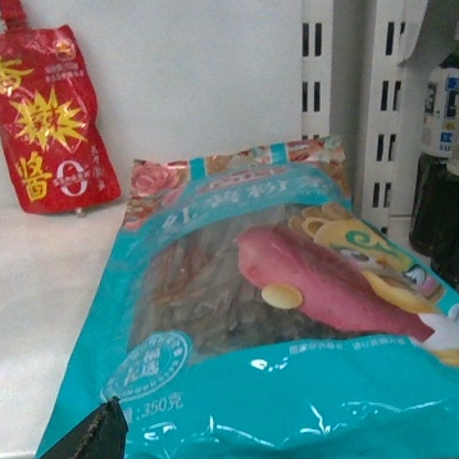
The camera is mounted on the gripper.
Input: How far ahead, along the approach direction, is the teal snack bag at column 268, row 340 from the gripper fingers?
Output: Approx. 122 millimeters.
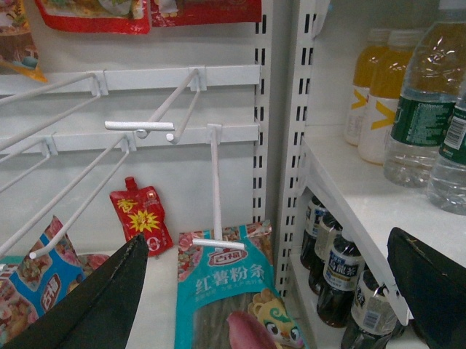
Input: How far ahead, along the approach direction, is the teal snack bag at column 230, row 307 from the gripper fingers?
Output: Approx. 219 millimeters.
